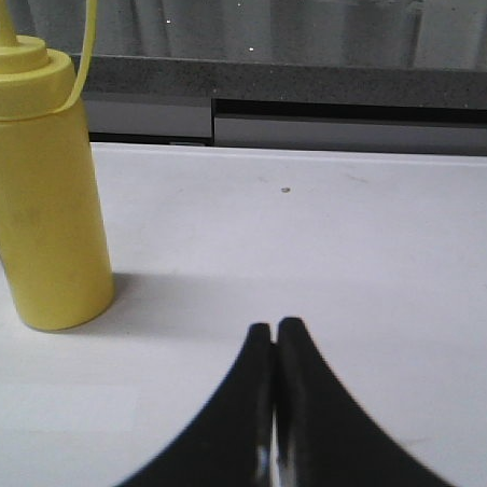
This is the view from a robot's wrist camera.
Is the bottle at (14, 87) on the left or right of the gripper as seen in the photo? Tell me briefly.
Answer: left
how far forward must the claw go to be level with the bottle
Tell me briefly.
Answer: The bottle is 16.1 centimeters ahead.
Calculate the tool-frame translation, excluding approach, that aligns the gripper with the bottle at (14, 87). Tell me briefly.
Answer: It's 12.9 centimeters left and 3.9 centimeters up.
